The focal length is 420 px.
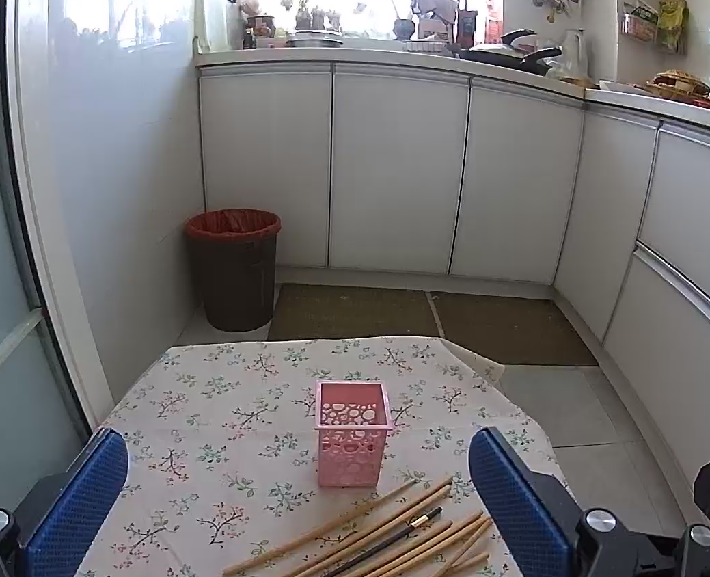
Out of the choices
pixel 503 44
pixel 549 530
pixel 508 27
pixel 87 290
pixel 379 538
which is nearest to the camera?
pixel 549 530

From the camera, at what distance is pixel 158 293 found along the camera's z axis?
0.964m

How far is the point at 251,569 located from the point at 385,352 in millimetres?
392

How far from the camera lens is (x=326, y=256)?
53.42 inches

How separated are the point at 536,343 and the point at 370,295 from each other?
1.849 feet

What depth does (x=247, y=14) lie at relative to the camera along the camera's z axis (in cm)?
142.7

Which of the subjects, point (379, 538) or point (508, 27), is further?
point (508, 27)

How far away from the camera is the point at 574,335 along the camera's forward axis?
1.263m

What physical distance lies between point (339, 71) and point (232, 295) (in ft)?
2.309

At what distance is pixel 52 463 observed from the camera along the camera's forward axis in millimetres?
397

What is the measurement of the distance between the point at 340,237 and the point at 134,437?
0.960m

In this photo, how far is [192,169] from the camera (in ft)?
3.726

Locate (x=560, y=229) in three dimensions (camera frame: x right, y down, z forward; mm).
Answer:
(697, -205, 1300)

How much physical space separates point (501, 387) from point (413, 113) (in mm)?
790

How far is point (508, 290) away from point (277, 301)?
2.612 ft

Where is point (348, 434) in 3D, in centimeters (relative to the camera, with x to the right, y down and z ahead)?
(-0.5, 14.1, 39.3)

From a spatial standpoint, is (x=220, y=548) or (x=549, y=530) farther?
(x=220, y=548)

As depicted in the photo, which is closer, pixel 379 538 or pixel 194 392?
pixel 379 538

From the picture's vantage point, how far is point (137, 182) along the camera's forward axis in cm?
80.5

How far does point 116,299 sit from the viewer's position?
752mm

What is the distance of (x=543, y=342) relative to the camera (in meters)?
1.209

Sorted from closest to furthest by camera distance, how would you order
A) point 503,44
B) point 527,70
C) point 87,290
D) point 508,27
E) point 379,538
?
1. point 379,538
2. point 87,290
3. point 527,70
4. point 503,44
5. point 508,27

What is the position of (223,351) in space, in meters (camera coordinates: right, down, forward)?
(-0.206, 0.098, 0.639)
